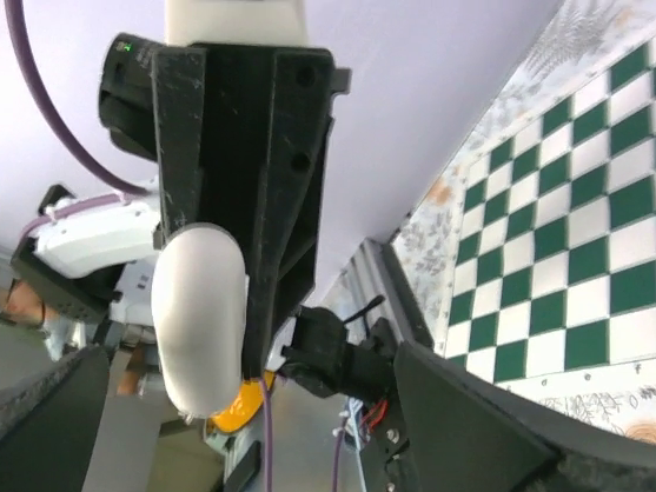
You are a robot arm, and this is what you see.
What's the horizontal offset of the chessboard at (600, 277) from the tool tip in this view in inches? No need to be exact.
11 to the right
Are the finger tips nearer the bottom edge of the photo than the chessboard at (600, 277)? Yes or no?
Yes
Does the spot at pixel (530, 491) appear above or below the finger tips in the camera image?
Below
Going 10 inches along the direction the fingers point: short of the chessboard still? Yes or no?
No
